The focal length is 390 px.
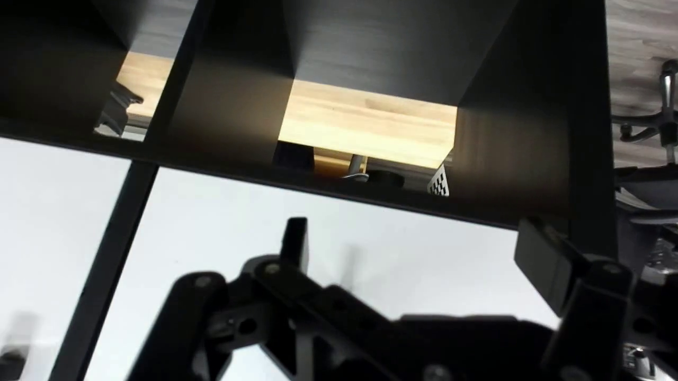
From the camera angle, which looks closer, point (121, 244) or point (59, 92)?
point (121, 244)

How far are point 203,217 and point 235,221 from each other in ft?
0.085

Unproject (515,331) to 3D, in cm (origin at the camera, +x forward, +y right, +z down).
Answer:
(9.2, 4.1, 3.3)

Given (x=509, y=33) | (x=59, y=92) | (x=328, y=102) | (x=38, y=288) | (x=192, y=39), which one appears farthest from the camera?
(x=328, y=102)

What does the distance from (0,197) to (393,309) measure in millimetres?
318

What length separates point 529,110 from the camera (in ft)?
1.385

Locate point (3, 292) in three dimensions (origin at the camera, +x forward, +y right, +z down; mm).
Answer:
(283, -246, 73)

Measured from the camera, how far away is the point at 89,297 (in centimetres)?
28.4

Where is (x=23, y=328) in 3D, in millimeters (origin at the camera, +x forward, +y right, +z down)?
(276, -226, 97)

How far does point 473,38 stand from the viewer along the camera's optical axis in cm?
61.1

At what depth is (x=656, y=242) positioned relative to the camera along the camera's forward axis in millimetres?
2111

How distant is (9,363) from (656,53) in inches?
93.58

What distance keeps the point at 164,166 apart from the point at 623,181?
2.347 metres

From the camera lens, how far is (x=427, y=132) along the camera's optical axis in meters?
0.988

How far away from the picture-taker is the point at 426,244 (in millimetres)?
306

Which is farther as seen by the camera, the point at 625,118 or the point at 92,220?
the point at 625,118

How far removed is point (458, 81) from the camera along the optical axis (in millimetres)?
713

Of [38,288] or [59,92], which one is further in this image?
[59,92]

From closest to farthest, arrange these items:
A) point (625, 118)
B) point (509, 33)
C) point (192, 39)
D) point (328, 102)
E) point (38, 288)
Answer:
point (38, 288) < point (192, 39) < point (509, 33) < point (328, 102) < point (625, 118)

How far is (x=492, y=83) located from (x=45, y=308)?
582 mm

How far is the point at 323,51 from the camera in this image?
707 mm

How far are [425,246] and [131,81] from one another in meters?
1.012

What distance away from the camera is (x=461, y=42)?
62.1cm
